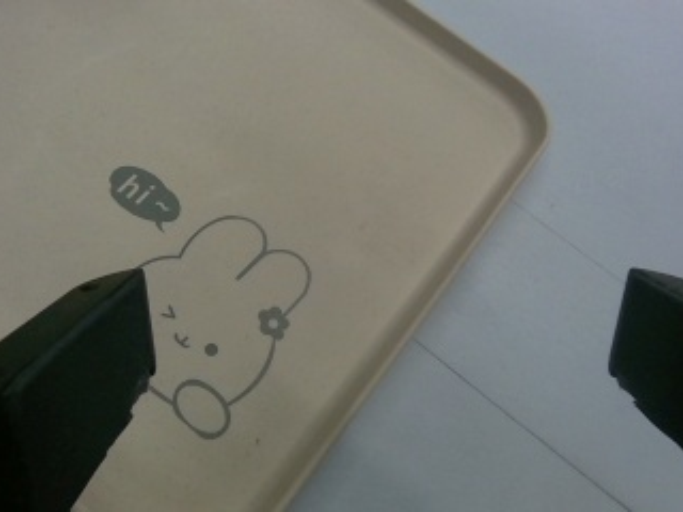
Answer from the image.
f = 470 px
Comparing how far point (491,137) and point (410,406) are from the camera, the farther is point (491,137).
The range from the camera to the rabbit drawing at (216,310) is 170 mm.
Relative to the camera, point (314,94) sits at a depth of 221 mm.
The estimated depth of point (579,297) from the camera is 204 mm.
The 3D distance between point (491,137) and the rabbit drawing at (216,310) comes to 155 mm.
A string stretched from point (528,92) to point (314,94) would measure 109 mm.
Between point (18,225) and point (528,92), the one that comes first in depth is point (18,225).
